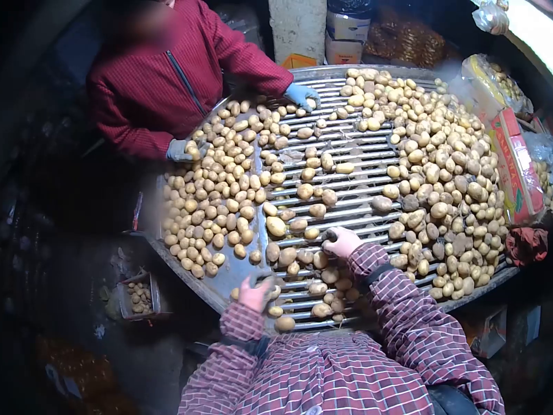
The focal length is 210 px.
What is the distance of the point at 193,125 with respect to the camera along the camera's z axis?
2.379ft

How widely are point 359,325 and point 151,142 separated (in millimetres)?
858

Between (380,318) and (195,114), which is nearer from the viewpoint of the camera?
(380,318)

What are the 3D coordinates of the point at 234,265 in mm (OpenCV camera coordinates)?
(-130, 173, 618)

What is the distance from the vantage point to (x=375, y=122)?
649mm

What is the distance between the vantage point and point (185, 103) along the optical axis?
0.595 meters

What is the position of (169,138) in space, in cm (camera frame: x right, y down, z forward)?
(-37.8, -23.5, 64.5)

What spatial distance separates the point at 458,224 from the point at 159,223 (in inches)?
38.70

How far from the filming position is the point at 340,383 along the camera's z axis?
0.544ft

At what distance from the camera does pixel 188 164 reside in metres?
0.727

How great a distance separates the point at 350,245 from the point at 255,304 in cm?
25.3

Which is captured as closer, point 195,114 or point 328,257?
point 328,257

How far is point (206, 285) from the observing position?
1.977ft

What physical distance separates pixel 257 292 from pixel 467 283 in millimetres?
598

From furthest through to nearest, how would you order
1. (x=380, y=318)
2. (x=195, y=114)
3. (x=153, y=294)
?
(x=153, y=294) > (x=195, y=114) > (x=380, y=318)

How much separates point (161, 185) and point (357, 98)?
0.813 m

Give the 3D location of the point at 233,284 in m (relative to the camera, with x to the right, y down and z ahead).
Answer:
(-0.131, 0.230, 0.598)

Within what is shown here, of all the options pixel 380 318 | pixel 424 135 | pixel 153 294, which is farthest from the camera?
pixel 153 294

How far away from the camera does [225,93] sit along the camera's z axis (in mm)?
803

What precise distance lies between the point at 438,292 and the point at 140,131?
1.058 meters

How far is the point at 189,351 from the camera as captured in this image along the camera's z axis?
1.991 ft

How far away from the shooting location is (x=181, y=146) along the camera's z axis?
2.203 ft
